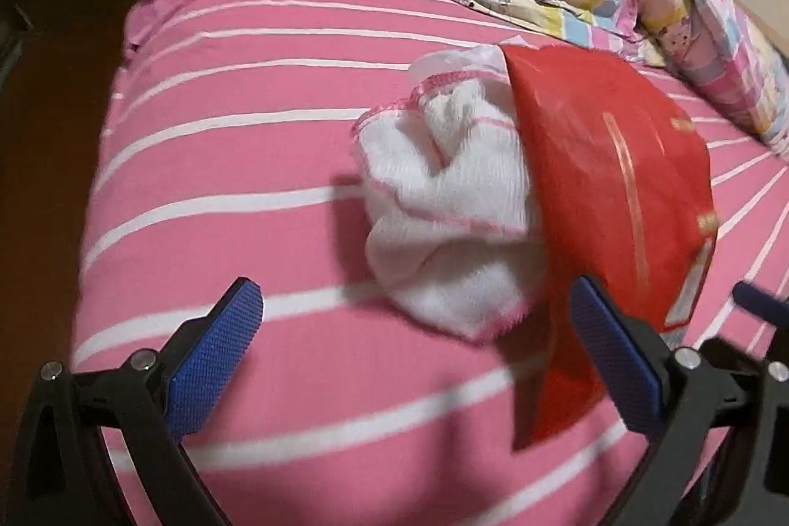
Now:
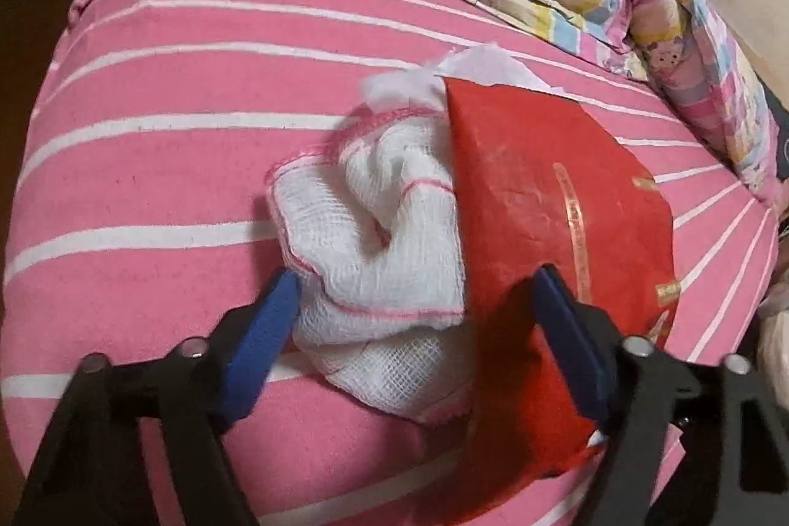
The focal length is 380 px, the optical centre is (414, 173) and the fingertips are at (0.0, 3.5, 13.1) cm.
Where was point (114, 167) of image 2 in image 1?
[194, 156]
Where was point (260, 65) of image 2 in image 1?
[310, 75]
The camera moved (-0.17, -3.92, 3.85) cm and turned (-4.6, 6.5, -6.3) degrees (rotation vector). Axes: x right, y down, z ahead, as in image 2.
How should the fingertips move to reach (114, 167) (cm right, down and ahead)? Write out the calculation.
Same point in image 1: (194, 156)
Lens distortion: too large to triangulate
Estimated depth ≈ 14.7 cm
Right of the camera ≈ -15.1 cm
Down from the camera ≈ -0.3 cm
From the fingertips = (right, down, depth) - fingertips = (-15.1, -0.3, 14.7) - (0.0, 3.5, 13.1) = (-15.1, -3.8, 1.6) cm
Between the fingers? no
